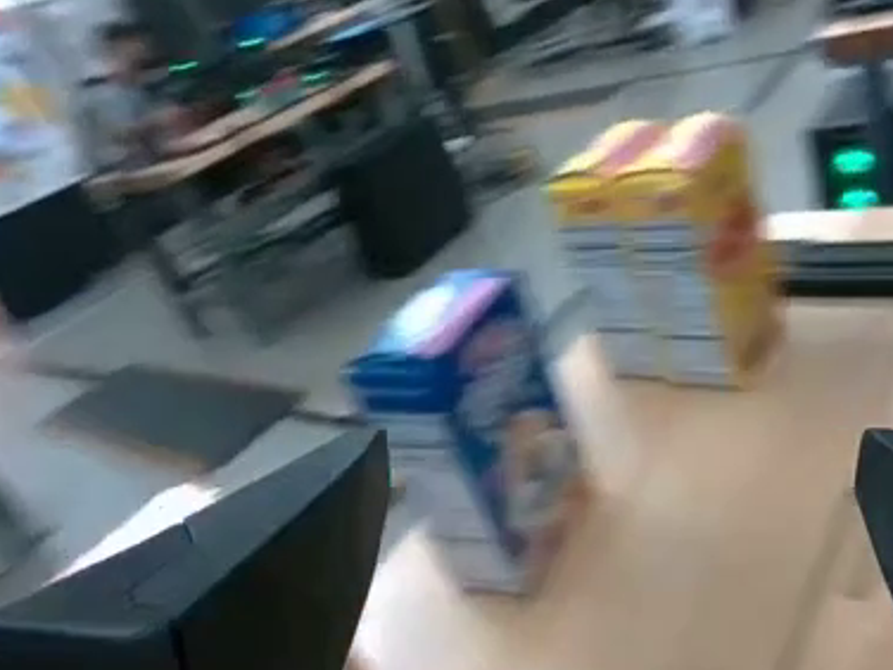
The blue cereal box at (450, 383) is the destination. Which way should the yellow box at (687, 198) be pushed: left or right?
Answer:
left
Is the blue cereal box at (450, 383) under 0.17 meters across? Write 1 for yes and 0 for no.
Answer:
1
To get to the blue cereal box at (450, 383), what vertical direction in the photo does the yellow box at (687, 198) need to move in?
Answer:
down
